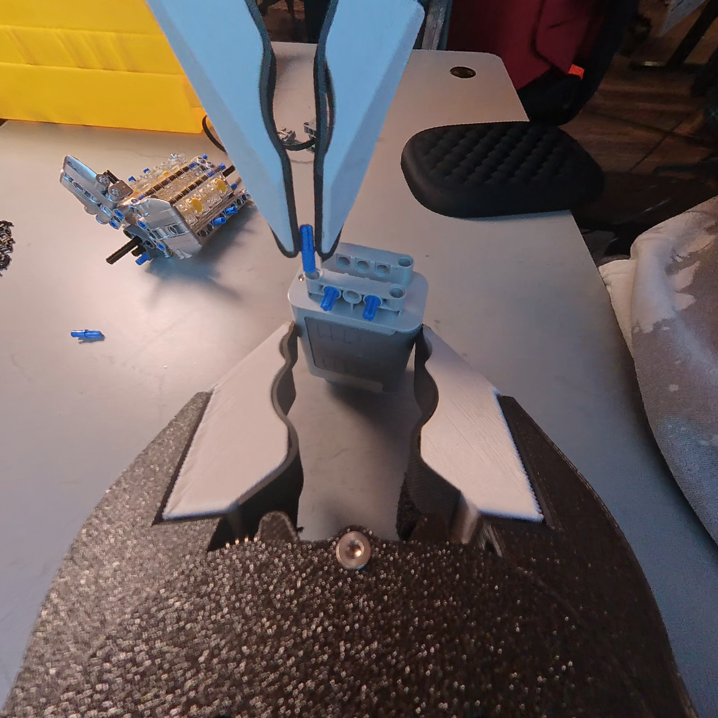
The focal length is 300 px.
Estimate the true distance between the point at column 59, row 367 and the point at column 479, row 390. Report lengths in cm. Roughly is fine. Answer in JSON.
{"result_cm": 24}
What's the difference between how far the grey table at column 155, row 388 is and how far the grey block at column 355, row 330 is from the camera (cm)? Roughly is fine. Answer in JSON.
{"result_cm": 6}
The loose blue pin at column 86, row 334 from the grey block at column 355, row 330, distance (cm)? Roughly is fine. Answer in JSON.
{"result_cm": 19}
Work out whether the loose blue pin at column 86, row 334 or the point at column 549, row 290 is the more distant one. Answer in JSON.
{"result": "point at column 549, row 290"}
Tell me the distance between the camera and the point at column 479, row 390. Report lengths in cm. Roughly is fine. Answer in JSON.
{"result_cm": 9}
Depth to the point at column 59, row 367, please. Report lengths in cm. Roughly is fine. Answer in JSON.
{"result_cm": 19}
Let me know the depth of the point at column 112, row 451. Report lengths in cm. Roughly is fine. Answer in JSON.
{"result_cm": 16}
Estimate depth: the point at column 682, row 156. Report lengths in cm. Roughly is fine. Answer in JSON.
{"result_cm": 168}
